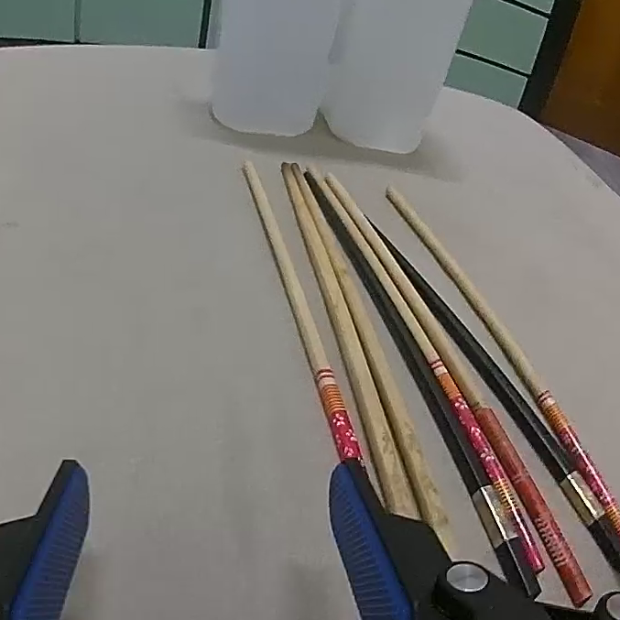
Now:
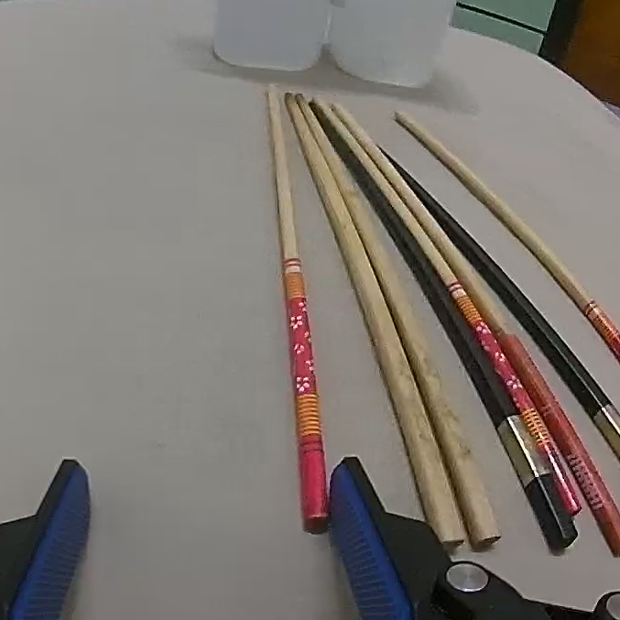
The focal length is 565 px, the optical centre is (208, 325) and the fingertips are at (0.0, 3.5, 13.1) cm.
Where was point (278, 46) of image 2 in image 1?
[275, 112]
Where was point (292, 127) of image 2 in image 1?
[289, 201]
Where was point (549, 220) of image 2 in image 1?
[528, 293]
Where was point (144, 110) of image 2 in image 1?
[146, 178]
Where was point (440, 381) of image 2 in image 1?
[422, 456]
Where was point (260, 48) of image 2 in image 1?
[258, 112]
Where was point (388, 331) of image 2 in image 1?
[375, 408]
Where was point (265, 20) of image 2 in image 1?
[264, 86]
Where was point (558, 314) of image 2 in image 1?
[532, 386]
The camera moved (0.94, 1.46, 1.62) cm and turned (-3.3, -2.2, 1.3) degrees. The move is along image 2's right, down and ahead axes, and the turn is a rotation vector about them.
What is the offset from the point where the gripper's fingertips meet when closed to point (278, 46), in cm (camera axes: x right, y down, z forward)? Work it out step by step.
In image 1: (275, 112)
Lens distortion: too large to triangulate
Depth ≈ 30.0 cm
Right of the camera ≈ 4.1 cm
Down from the camera ≈ -16.4 cm
Offset = (right, down, depth) - fingertips = (4.1, -16.4, 30.0) - (0.0, 3.5, 13.1) = (4.1, -19.9, 16.9) cm
Between the fingers? no
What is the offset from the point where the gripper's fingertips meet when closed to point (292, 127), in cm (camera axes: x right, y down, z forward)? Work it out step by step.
In image 1: (289, 201)
Lens distortion: too large to triangulate
Depth ≈ 26.2 cm
Right of the camera ≈ 4.1 cm
Down from the camera ≈ -9.7 cm
Offset = (right, down, depth) - fingertips = (4.1, -9.7, 26.2) - (0.0, 3.5, 13.1) = (4.1, -13.2, 13.1) cm
Between the fingers? no
